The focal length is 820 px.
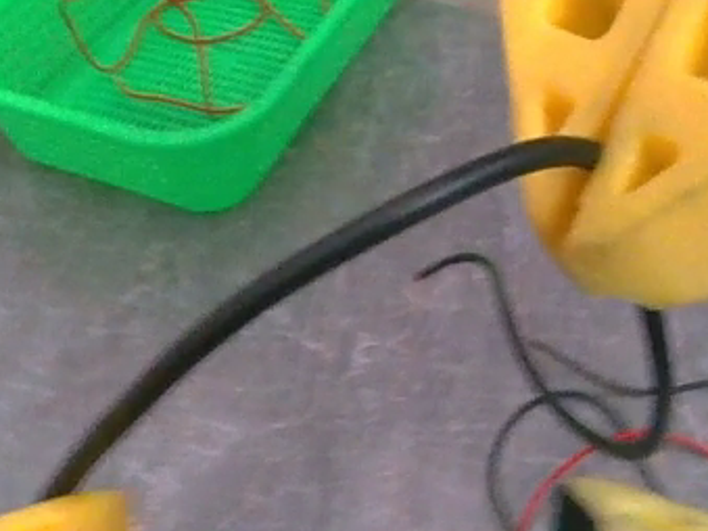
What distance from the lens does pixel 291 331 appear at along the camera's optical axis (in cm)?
48.7

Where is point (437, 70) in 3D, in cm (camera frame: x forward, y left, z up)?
(64.2, -6.6, 15.4)

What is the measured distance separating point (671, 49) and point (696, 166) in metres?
0.013

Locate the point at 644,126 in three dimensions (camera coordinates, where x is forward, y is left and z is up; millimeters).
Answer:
(84, -30, 14)

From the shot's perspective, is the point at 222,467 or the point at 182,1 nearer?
the point at 222,467

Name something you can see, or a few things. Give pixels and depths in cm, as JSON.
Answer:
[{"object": "green basket", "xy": [197, 178], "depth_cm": 50.4}]

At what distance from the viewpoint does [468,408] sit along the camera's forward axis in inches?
17.60

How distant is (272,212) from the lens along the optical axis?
0.550 meters

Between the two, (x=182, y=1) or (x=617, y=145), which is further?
(x=182, y=1)

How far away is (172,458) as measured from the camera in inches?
17.18

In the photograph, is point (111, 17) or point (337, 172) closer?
point (337, 172)

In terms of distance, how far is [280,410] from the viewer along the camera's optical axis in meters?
0.452

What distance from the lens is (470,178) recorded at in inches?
3.26

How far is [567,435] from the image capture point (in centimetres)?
43.3

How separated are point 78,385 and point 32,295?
3.20 inches

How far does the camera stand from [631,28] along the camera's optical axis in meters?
0.088

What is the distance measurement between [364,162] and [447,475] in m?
0.241

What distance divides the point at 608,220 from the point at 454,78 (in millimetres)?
568
